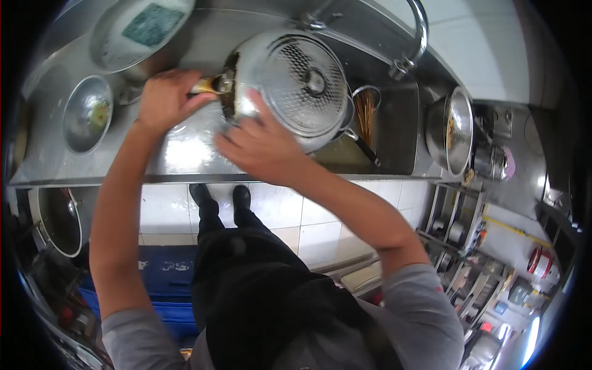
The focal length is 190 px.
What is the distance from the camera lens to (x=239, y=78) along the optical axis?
0.251 m

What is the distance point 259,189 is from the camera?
4.312ft

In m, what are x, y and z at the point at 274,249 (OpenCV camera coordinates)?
(-0.069, 0.219, 0.600)

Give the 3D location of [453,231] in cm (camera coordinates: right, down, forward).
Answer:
(216.7, 65.5, 186.3)

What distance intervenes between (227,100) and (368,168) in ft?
2.028

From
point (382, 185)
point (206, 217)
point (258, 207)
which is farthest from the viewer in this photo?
point (382, 185)

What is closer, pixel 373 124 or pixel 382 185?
pixel 373 124

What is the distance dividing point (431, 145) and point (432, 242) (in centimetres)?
221.5

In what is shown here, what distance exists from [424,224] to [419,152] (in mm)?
2312

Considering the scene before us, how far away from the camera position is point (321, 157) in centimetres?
70.8

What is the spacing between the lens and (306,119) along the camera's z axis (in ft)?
1.007

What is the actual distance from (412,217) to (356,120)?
219.6 centimetres

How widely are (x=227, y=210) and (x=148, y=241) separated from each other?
26.81 inches

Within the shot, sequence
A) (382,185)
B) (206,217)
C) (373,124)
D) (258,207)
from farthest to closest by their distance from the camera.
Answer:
1. (382,185)
2. (258,207)
3. (206,217)
4. (373,124)

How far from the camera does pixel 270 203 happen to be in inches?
53.39

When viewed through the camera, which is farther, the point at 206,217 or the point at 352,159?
the point at 206,217

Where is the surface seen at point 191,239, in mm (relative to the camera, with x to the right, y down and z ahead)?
(-747, 400, 1179)

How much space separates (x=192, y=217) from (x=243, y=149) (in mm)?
1111

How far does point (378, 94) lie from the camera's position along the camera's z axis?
0.654 m

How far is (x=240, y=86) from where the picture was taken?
0.253m

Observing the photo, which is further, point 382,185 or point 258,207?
point 382,185

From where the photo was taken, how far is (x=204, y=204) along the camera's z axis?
1033 mm

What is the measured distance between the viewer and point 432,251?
1.995 meters
